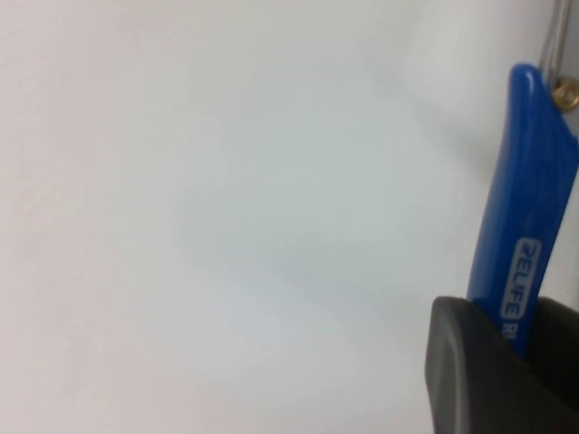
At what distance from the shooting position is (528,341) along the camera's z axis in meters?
0.108

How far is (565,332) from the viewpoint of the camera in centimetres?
9.6

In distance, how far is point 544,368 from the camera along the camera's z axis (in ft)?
0.335

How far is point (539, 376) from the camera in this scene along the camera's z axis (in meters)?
0.103

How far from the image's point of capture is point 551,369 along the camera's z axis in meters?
0.100

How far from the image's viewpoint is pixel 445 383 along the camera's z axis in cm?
9.8

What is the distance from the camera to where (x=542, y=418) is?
2.61 inches

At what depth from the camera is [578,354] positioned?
0.303 feet

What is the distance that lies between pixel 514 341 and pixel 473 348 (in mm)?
25

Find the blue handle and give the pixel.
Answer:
[527,209]

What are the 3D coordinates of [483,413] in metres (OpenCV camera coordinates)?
(0.024, 0.024, 0.068)

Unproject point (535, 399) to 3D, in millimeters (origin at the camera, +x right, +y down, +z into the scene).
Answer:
(32, 24, 72)
